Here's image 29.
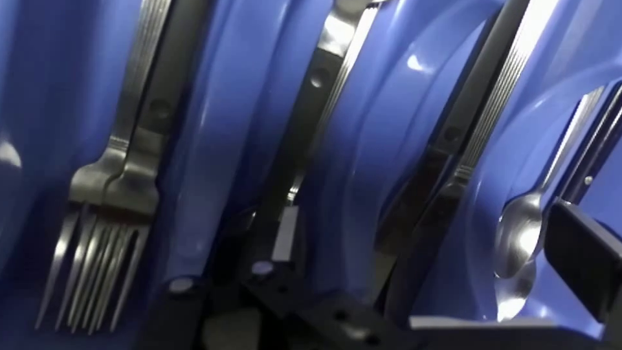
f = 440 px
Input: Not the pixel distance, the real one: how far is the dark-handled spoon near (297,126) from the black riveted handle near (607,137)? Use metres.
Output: Roughly 0.155 m
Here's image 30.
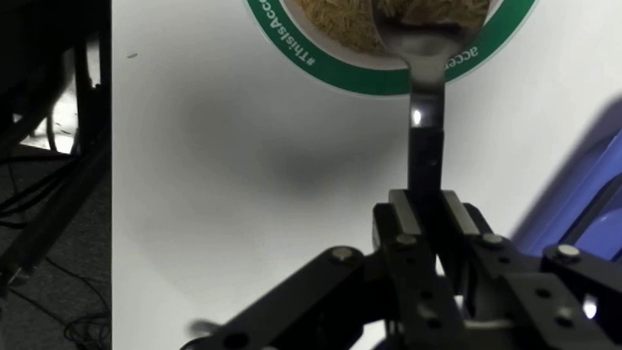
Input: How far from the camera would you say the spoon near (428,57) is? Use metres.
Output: Roughly 0.152 m
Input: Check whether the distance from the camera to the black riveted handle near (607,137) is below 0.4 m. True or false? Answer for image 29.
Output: True
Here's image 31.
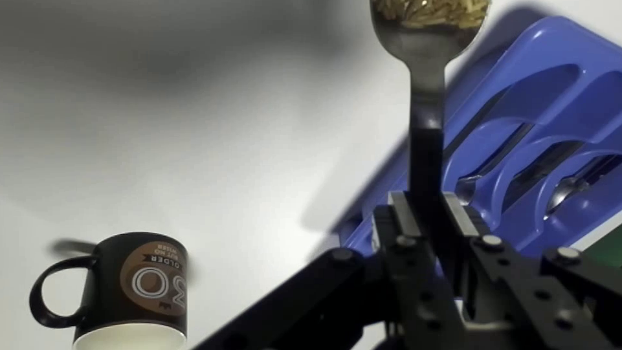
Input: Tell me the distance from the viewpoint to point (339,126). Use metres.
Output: Roughly 0.358 m
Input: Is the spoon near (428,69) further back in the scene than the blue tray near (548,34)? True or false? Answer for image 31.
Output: False
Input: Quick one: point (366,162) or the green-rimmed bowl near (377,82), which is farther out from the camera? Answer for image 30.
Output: Point (366,162)
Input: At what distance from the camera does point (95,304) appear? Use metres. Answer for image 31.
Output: Roughly 0.375 m
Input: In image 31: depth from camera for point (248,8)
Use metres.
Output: Roughly 0.272 m
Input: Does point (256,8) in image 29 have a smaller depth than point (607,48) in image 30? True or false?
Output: True
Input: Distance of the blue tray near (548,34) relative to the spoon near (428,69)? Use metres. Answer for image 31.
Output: Roughly 0.162 m
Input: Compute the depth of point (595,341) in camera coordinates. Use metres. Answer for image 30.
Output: Roughly 0.077 m
